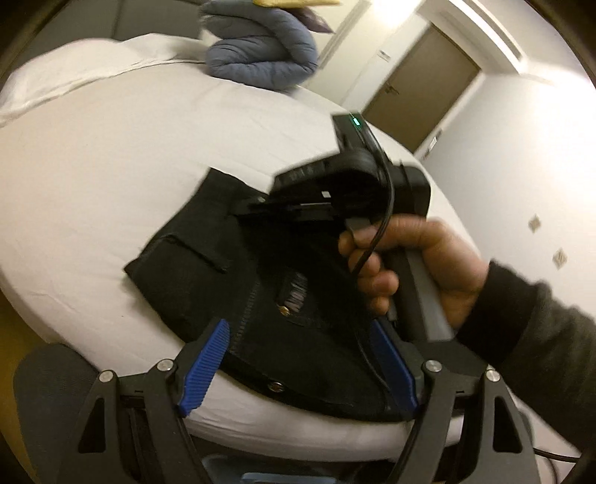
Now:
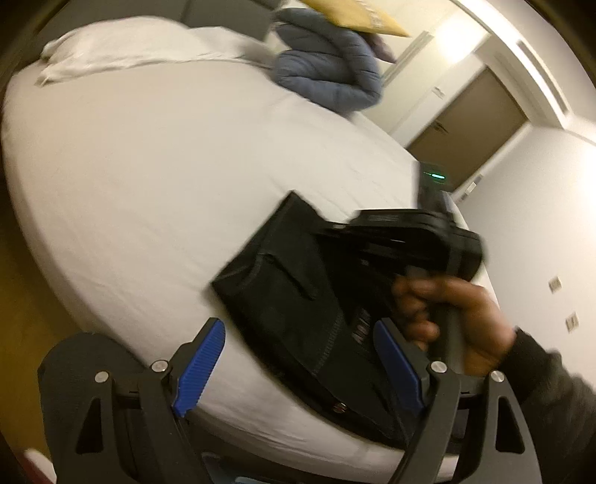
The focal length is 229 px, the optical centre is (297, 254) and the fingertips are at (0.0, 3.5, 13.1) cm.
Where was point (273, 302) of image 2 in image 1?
[176, 281]
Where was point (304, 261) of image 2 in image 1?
[218, 235]
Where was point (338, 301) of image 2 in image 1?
[256, 269]
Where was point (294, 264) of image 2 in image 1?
[204, 240]
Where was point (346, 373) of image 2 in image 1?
[278, 346]
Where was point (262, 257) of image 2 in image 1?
[163, 238]
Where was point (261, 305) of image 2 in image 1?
[162, 286]
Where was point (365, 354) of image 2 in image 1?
[305, 323]
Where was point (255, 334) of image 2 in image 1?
[166, 316]
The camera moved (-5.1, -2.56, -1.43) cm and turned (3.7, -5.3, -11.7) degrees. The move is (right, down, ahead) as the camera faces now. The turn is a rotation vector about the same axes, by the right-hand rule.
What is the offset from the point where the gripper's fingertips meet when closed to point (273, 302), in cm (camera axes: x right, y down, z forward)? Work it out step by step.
Match in image 1: (176, 281)
Lens distortion: too large to triangulate
Estimated depth ≈ 17.3 cm
Right of the camera = (x − centre x) × depth ÷ focal length = (273 − 297) × 17.3 ÷ 229 = -1.8 cm
Down from the camera = (y − centre y) × depth ÷ focal length = (302 − 254) × 17.3 ÷ 229 = 3.6 cm
Offset = (right, down, depth) − fingertips = (-1.8, 3.6, 17.3) − (0.0, 3.5, 13.1) = (-1.8, 0.1, 4.2) cm
Between the fingers? no
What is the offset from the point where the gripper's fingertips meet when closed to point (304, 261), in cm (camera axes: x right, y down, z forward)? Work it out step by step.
Match in image 1: (218, 235)
Lens distortion: small
With the camera's turn undone = (218, 235) rotated by (-3.7, 5.3, 11.7) degrees = (245, 237)
Parallax in x = 245 − 304 = -59 px
Pixels from centre = 245 − 297 = -52 px
Depth = (focal length × move right − pixels from centre × move ahead) ÷ parallax = (229 × (-5.1) − (-52) × (-1.43)) ÷ (-59) = (-1167.9 − 74.36) ÷ (-59) = -1242.26 ÷ (-59) = 21.1 cm
Right of the camera = (x − centre x) × depth ÷ focal length = (304 − 297) × 21.1 ÷ 229 = 0.6 cm
Down from the camera = (y − centre y) × depth ÷ focal length = (261 − 254) × 21.1 ÷ 229 = 0.6 cm
Offset = (right, down, depth) − fingertips = (0.6, 0.6, 21.1) − (0.0, 3.5, 13.1) = (0.6, -2.9, 8.0) cm
Between the fingers? no
